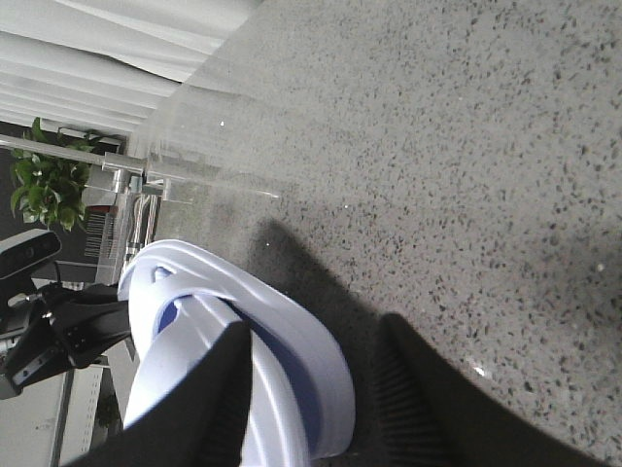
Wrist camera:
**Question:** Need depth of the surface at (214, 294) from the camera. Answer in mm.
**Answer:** 247

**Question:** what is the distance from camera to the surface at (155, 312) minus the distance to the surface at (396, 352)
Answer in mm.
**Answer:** 176

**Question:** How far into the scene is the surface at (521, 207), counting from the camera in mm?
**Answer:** 178

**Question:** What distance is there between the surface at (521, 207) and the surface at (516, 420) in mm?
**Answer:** 123

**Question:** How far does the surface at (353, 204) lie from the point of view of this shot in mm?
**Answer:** 283

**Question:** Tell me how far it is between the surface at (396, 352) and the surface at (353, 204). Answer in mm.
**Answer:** 193

